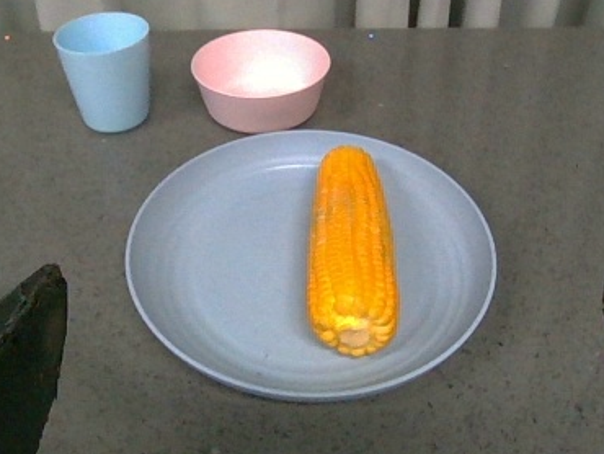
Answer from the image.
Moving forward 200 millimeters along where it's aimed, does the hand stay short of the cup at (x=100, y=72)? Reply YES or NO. YES
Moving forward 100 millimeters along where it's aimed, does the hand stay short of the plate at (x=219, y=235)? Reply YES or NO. YES
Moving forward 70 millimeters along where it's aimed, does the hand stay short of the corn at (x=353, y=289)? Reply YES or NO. YES
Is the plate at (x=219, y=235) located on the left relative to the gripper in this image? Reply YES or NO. YES
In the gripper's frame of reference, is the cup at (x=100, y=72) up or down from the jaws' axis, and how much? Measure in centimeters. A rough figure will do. 14 centimeters down
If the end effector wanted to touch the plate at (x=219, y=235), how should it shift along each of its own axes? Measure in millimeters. 49 millimeters to the left, then 206 millimeters down, then 265 millimeters forward
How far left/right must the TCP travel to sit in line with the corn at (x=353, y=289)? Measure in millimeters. 30 millimeters to the right
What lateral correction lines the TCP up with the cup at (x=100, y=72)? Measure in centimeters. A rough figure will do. 15 centimeters to the left
